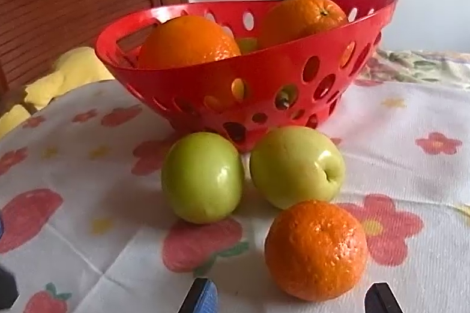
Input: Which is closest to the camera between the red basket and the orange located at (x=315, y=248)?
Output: orange
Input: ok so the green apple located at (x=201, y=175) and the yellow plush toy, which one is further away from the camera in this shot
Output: yellow plush toy
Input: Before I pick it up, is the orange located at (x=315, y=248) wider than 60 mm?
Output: No.
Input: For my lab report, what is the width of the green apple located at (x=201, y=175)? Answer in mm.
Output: 47
